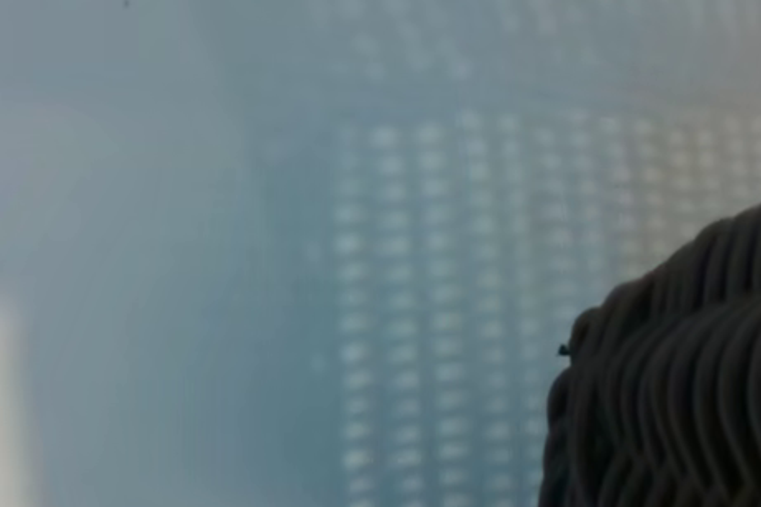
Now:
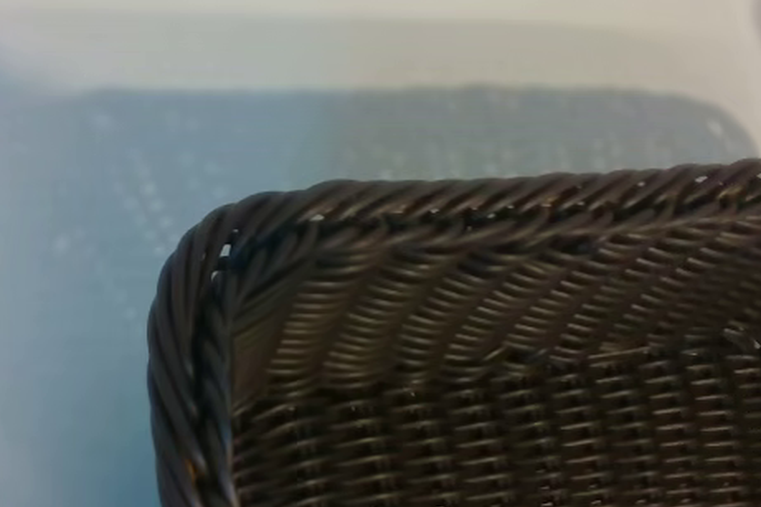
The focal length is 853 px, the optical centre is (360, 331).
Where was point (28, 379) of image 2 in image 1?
[390, 179]
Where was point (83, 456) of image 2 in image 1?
[425, 289]
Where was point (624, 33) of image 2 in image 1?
out of view
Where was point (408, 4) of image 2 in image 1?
out of view
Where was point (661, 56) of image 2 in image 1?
out of view
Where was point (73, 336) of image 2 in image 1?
[444, 143]
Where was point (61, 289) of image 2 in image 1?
[444, 83]
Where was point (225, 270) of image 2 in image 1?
moved
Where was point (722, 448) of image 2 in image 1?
out of view
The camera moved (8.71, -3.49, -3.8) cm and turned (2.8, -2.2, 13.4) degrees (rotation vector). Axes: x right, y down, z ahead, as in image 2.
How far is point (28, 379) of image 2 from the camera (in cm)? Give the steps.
Match in image 1: (390, 179)
Lens distortion: small
With the camera's turn undone = (390, 179) rotated by (-2.8, 2.2, -13.4) degrees = (391, 215)
Parallax in x = 391 - 28 = 363 px
Pixels from centre = 391 - 360 = 31 px
Depth = (focal length * move right - pixels from centre * move ahead) / parallax = (853 * 8.71 - 31 * (-3.8)) / 363 = (7429.63 - (-117.8)) / 363 = 7547.43 / 363 = 20.8 cm
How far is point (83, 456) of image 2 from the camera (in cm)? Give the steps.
Match in image 1: (425, 289)
Lens distortion: small
With the camera's turn undone = (425, 289) rotated by (-2.8, 2.2, -13.4) degrees = (451, 313)
Parallax in x = 451 - 83 = 368 px
Pixels from centre = 451 - 360 = 91 px
Depth = (focal length * move right - pixels from centre * move ahead) / parallax = (853 * 8.71 - 91 * (-3.8)) / 368 = (7429.63 - (-345.8)) / 368 = 7775.43 / 368 = 21.1 cm
